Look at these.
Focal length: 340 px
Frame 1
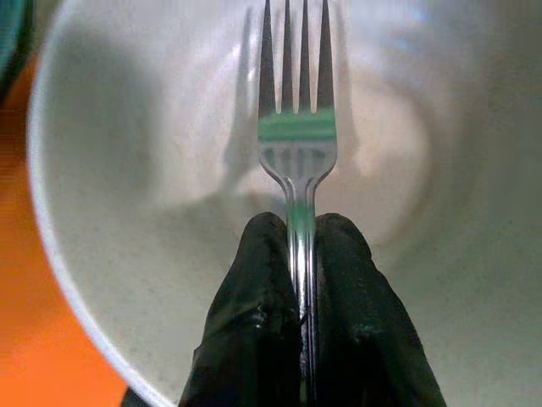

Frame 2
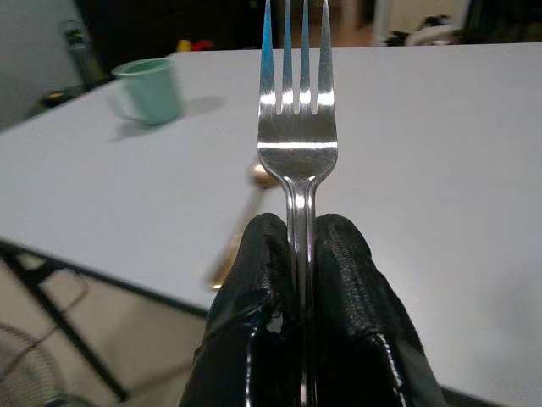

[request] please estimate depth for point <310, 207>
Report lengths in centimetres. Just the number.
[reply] 9.8
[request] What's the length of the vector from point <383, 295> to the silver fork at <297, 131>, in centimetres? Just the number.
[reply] 7.0
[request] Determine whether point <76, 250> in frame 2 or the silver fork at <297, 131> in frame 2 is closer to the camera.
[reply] silver fork at <297, 131> in frame 2
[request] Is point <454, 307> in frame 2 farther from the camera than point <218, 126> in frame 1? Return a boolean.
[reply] true
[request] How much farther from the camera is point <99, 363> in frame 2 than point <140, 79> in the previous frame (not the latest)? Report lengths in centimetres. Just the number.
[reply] 64.1
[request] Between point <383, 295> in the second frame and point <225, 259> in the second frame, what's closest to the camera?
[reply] point <383, 295> in the second frame
